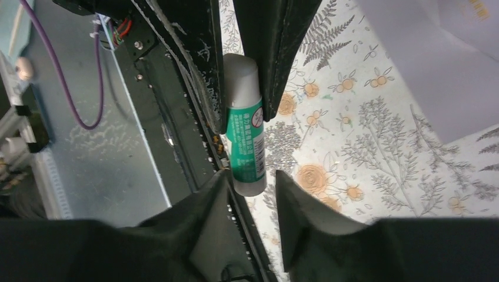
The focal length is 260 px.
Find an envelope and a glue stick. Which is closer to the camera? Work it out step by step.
Envelope: pixel (442, 55), depth ≈ 25.8 cm
Glue stick: pixel (245, 123), depth ≈ 11.2 cm
Depths: 11.2 < 25.8
Answer: glue stick
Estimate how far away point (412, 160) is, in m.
0.281
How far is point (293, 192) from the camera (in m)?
0.103
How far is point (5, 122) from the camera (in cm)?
68.7
